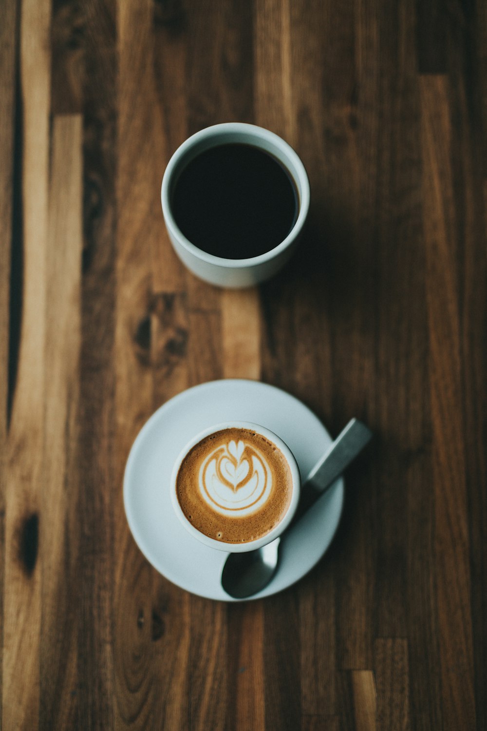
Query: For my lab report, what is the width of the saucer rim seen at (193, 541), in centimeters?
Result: ~13.3 cm
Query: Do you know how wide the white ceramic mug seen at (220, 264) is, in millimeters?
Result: ~81 mm
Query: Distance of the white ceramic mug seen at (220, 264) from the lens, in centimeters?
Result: ~34.8 cm
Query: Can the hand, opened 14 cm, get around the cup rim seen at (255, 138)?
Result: yes
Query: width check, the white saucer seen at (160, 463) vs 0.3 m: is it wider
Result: no
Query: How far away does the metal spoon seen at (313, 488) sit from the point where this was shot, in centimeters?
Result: ~38.4 cm
